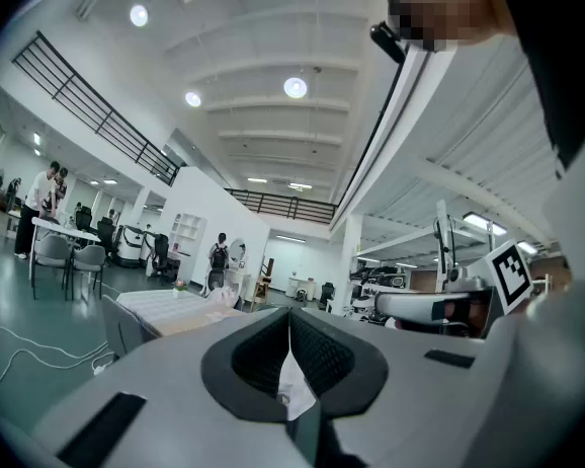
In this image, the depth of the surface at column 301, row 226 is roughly 5.3 m.
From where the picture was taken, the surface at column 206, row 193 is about 4.0 m away.
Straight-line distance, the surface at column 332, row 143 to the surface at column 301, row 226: 3.4 m.
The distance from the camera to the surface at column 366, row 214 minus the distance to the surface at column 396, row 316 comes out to 3.0 m.
